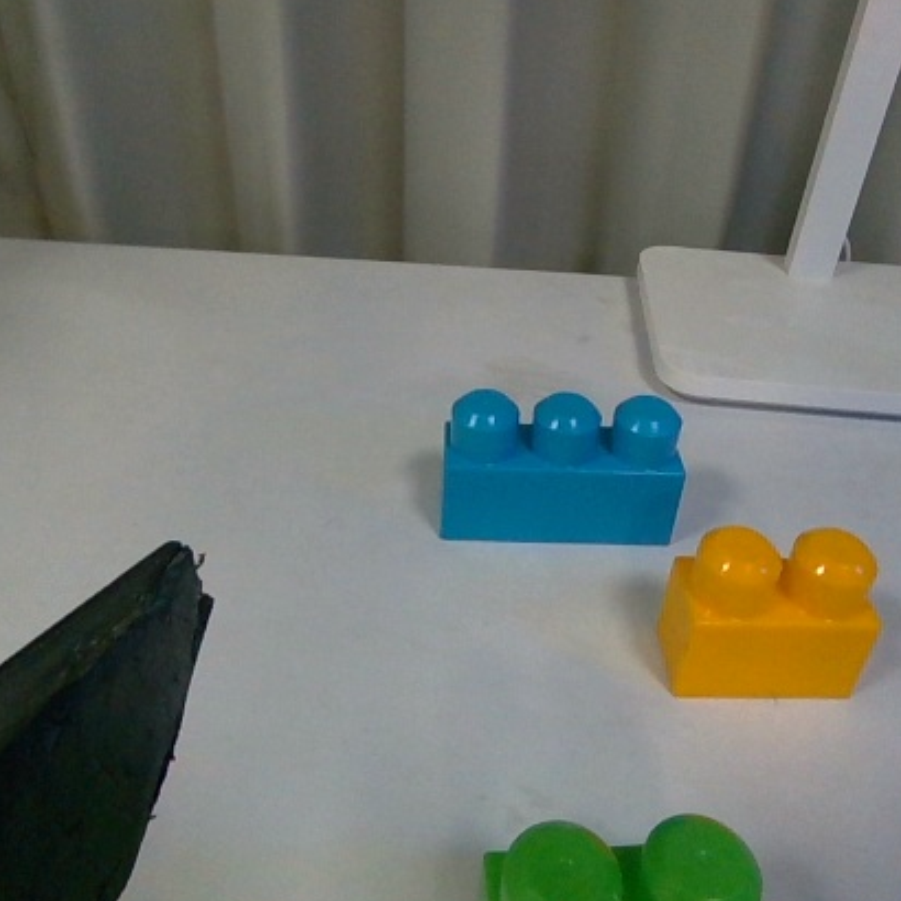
If the robot kept only the left half of the image, would the yellow block at 759,623 still be visible?
[A] no [B] yes
Answer: A
Is it false that the yellow block at 759,623 sits left of the photo's centre?
[A] no [B] yes
Answer: B
In a depth map from this camera where larger values mean farther, would the yellow block at 759,623 have a larger value than the green block at 695,875?
[A] yes [B] no
Answer: A
